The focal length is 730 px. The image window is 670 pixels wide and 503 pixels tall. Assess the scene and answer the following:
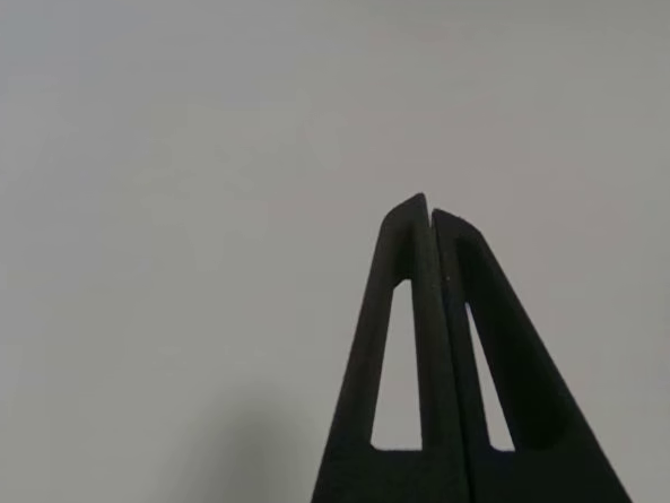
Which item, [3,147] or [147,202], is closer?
[147,202]

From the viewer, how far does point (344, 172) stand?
0.279 m

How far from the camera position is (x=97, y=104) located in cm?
33.4

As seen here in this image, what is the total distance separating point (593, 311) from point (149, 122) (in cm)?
20.2

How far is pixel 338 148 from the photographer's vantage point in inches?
11.41

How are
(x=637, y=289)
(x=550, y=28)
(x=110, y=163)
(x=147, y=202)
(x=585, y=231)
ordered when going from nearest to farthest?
(x=637, y=289)
(x=585, y=231)
(x=147, y=202)
(x=110, y=163)
(x=550, y=28)

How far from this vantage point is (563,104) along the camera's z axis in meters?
0.294

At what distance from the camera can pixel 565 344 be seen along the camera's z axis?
211mm

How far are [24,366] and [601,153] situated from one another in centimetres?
21.4

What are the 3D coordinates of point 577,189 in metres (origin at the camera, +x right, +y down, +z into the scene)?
(0.087, -0.022, 0.257)

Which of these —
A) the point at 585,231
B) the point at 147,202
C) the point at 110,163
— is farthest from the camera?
the point at 110,163

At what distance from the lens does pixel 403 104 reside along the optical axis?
1.006 feet

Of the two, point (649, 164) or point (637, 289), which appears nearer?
point (637, 289)

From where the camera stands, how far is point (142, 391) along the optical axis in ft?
0.713

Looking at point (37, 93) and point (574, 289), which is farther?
point (37, 93)

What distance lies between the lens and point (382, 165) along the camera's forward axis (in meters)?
0.280

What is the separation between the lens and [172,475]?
0.645 feet

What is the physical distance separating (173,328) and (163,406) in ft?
0.094

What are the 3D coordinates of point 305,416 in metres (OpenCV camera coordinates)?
(-0.008, 0.046, 0.204)

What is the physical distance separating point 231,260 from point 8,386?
0.079m

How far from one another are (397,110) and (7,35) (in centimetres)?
22.7

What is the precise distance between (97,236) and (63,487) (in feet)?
0.329

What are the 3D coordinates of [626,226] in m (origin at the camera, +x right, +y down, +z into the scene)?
(0.098, -0.008, 0.241)
